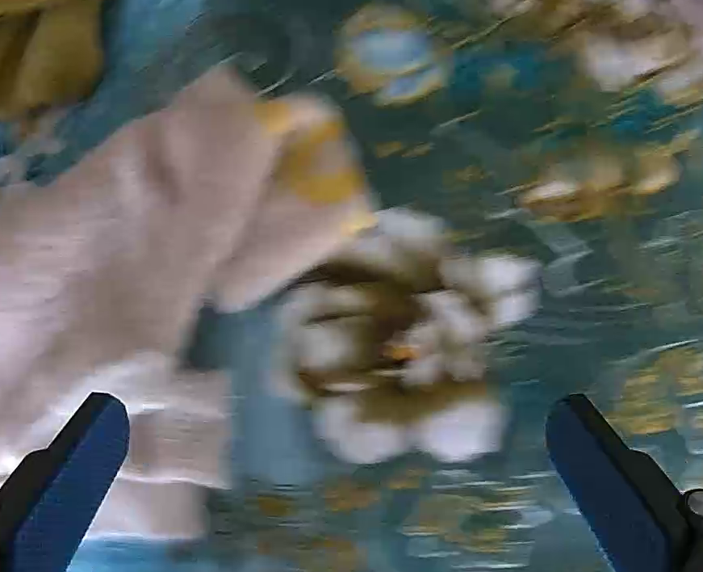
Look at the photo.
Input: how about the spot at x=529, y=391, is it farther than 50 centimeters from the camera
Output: No.
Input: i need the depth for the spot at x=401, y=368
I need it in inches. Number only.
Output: 12.0
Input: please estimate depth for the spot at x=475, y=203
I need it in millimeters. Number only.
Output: 300
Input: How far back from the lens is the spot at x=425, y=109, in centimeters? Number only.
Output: 31.0
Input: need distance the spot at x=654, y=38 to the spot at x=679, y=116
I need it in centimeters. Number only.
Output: 6.5
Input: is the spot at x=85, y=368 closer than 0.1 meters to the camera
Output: No.
